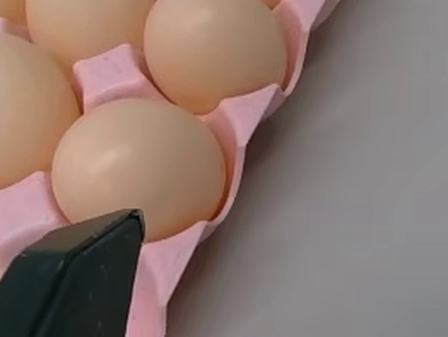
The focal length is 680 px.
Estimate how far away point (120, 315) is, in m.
0.09
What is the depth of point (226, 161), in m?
0.17
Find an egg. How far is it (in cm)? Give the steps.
Pixel: (144, 154)
Edges: (59, 147), (225, 188)
Size in pixels = √((225 - 59)² + (188 - 147)²) = 171 px
Real size ≈ 4.0 cm
Distance from the camera = focal length · real size / size in pixels = 680 · 4.0 / 171 = 15.9 cm
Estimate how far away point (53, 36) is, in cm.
18.9
